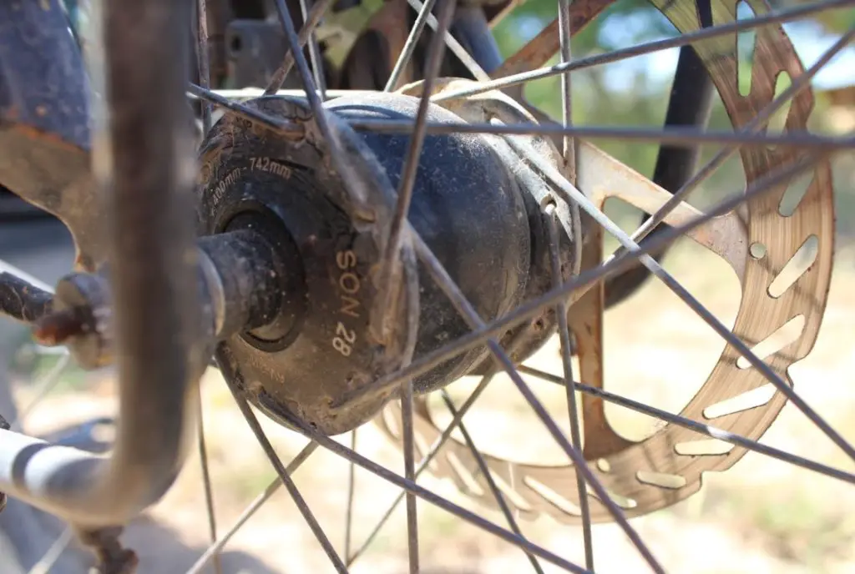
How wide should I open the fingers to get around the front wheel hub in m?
0.070 m
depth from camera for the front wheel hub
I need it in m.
0.225 m
